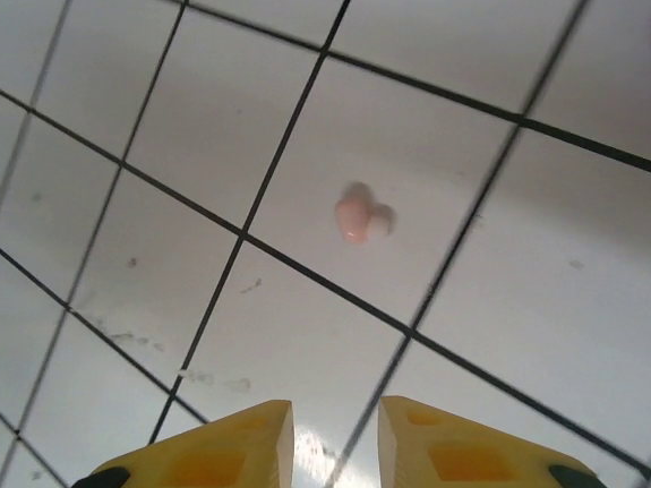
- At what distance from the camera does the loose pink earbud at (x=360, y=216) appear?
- 0.207m, roughly.
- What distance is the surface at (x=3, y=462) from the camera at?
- Depth: 0.302m.
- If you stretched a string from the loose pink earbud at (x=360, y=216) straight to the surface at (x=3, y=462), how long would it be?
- My estimate is 0.305m.
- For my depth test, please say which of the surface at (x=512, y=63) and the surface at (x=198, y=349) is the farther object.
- The surface at (x=198, y=349).
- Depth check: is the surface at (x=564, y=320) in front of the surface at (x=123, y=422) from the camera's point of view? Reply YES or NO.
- YES
